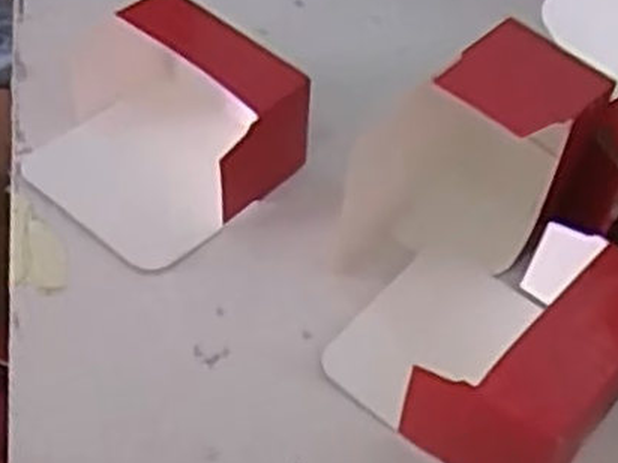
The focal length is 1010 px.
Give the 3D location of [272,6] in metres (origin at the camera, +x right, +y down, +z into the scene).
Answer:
(-0.020, -0.125, 0.564)

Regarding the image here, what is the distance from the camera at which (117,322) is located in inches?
16.77

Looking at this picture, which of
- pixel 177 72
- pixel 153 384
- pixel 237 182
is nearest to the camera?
pixel 153 384

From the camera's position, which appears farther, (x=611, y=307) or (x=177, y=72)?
(x=177, y=72)

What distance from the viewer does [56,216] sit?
0.460m

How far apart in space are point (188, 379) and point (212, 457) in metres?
0.038

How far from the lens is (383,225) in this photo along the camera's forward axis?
46.1 centimetres

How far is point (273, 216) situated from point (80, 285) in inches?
3.78

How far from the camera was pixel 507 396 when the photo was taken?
14.01 inches

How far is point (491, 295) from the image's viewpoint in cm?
45.3

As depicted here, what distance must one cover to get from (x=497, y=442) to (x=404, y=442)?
0.145ft

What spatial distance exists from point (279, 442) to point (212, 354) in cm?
5.0

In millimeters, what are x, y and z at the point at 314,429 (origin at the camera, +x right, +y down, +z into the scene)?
(2, 79, 401)

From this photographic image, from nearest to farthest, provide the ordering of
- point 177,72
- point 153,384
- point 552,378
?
point 552,378 → point 153,384 → point 177,72

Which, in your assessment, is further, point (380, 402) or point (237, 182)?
point (237, 182)

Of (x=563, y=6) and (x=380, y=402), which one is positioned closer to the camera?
(x=380, y=402)

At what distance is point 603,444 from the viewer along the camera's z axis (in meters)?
0.412

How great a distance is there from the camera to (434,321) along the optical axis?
1.438ft

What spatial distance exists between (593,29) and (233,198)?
0.192 metres

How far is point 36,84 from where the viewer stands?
0.517m

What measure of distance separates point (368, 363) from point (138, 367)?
94mm

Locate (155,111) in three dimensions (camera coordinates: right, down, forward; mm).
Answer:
(-77, -60, 505)

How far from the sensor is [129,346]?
0.418 meters
